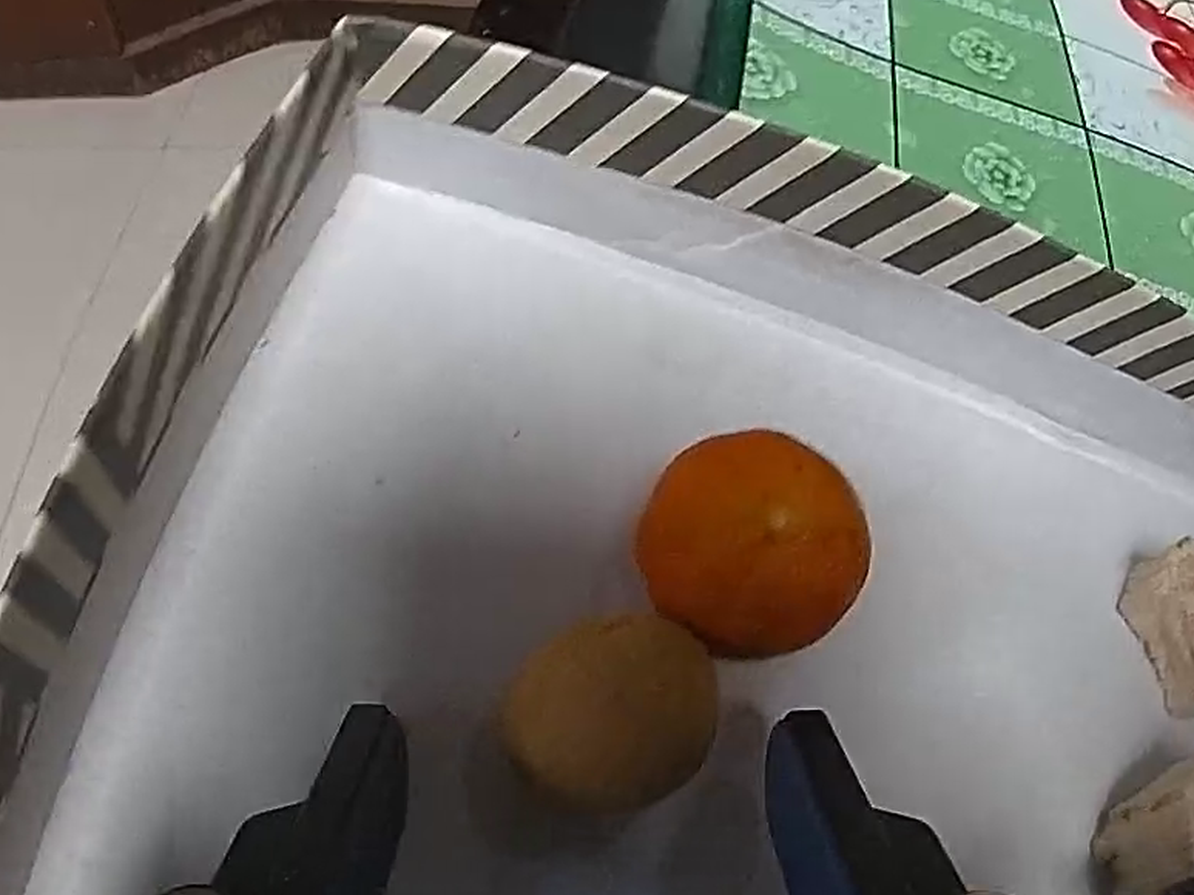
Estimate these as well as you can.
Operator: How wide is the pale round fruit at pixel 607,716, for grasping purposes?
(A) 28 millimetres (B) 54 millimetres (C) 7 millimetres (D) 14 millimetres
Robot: A
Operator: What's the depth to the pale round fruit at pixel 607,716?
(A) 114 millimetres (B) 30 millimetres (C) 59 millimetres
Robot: A
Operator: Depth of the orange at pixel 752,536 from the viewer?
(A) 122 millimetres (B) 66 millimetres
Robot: A
